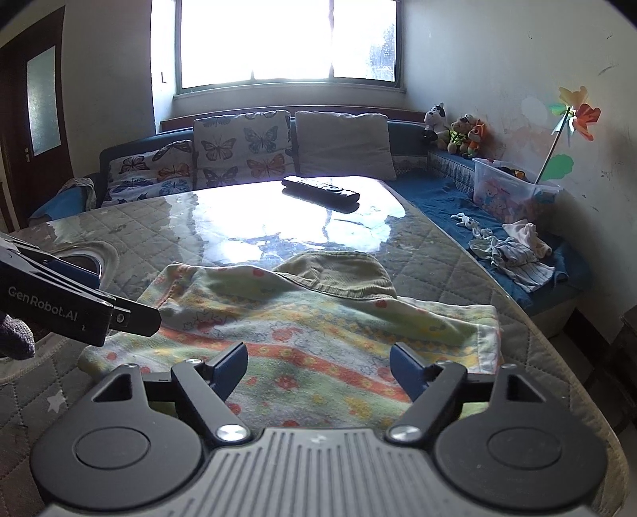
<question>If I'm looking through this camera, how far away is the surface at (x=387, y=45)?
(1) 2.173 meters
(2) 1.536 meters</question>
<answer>1</answer>
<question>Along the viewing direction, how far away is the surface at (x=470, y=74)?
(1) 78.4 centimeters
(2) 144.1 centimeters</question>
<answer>2</answer>
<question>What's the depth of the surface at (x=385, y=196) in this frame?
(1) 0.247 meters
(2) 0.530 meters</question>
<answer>2</answer>
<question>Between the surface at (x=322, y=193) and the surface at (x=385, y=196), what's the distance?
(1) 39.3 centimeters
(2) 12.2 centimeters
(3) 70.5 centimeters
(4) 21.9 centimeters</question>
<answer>2</answer>
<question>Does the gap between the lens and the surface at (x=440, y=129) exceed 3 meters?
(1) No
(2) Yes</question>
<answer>1</answer>
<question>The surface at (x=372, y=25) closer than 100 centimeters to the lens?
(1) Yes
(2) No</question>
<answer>2</answer>
